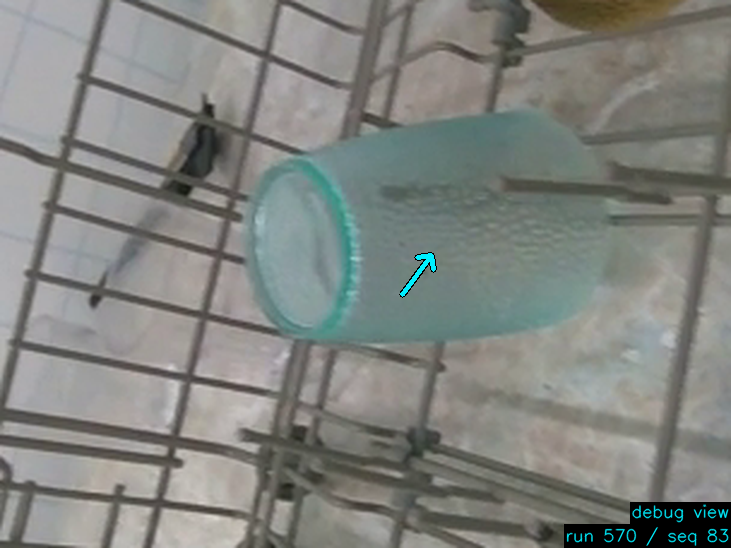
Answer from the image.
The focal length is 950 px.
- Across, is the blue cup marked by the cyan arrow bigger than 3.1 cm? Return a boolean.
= true
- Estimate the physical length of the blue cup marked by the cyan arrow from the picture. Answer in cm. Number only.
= 11.5
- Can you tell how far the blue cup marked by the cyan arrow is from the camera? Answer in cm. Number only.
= 26.8
